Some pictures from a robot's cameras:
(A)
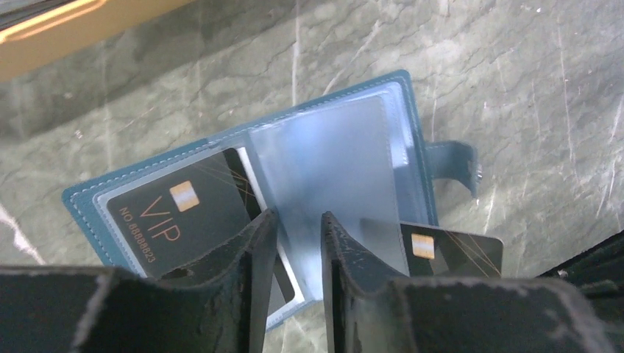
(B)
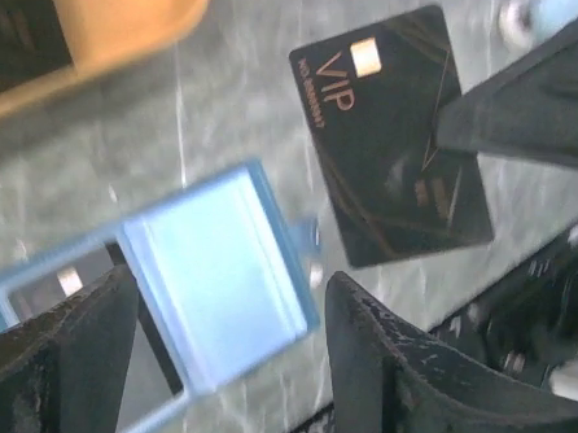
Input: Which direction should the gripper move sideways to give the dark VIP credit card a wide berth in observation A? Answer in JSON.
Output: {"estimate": "right"}
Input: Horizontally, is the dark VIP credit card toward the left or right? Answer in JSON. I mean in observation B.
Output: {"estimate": "right"}
